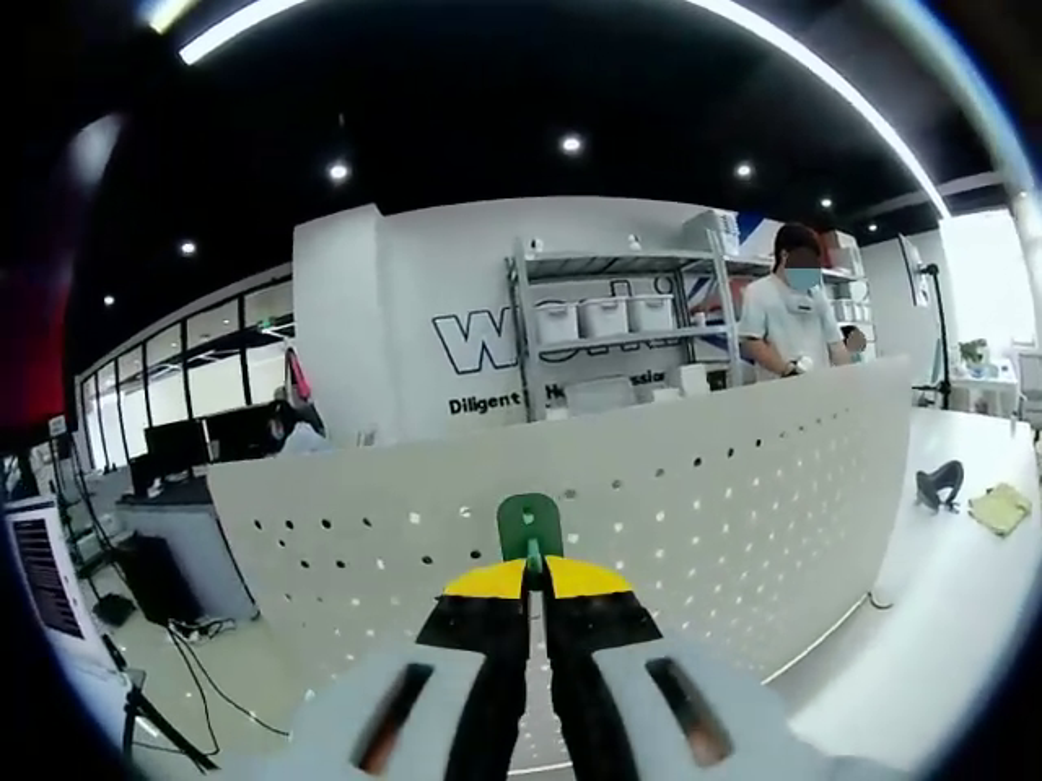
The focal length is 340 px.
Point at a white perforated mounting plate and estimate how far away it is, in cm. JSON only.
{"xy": [718, 503], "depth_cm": 18.2}
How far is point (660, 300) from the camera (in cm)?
209.7
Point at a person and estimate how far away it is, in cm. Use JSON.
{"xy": [785, 318], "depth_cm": 122.5}
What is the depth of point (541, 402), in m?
2.179
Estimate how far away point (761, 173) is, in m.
2.375
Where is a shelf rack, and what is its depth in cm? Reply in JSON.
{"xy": [611, 334], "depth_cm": 209.9}
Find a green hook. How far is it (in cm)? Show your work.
Location: (529, 527)
Edge pixels: (502, 538), (559, 529)
Apparent size = sqrt((559 - 502)^2 + (538 - 529)^2) = 58 px
Actual size: about 2.3 cm
Depth = focal length * actual size / apparent size = 340 * 2.3 / 58 = 13.5 cm
